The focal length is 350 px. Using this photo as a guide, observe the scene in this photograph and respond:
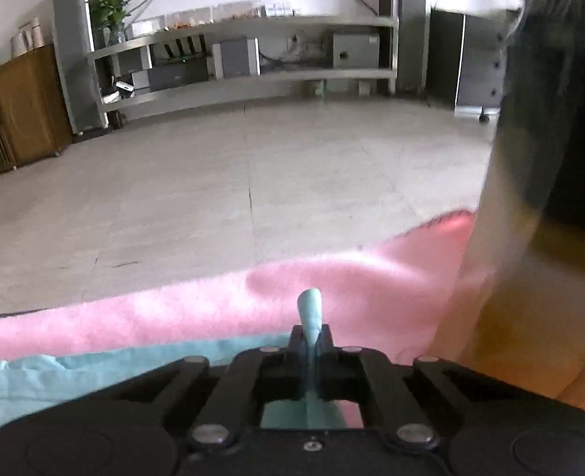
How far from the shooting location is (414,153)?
1256 mm

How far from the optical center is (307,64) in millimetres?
1776

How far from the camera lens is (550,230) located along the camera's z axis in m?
0.068

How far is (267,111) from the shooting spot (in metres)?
1.723

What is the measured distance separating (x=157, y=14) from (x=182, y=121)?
656mm

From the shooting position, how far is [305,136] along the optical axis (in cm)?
142.0

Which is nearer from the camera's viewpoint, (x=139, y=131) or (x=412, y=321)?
(x=412, y=321)

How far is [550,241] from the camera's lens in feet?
0.224

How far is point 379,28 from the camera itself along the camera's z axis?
165.0 centimetres

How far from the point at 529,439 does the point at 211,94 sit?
201.3 centimetres

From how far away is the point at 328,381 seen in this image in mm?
91

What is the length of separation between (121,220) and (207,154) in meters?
0.472

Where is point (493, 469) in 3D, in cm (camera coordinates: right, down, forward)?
(3.1, 3.7, 4.0)

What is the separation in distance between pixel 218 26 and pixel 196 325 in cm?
176.4

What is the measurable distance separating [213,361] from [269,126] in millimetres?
1509

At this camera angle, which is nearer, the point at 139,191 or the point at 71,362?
the point at 71,362

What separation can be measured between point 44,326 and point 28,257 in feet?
3.256

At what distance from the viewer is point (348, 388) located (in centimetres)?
9.1

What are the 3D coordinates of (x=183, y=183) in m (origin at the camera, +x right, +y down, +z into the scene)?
(-0.376, -0.186, 1.154)

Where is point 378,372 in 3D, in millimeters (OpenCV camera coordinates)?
(21, 33, 80)

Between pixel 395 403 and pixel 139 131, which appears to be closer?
pixel 395 403

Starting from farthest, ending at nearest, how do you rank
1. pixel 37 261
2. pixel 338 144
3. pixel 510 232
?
pixel 338 144, pixel 37 261, pixel 510 232

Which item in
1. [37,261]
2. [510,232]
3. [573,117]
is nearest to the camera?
[573,117]
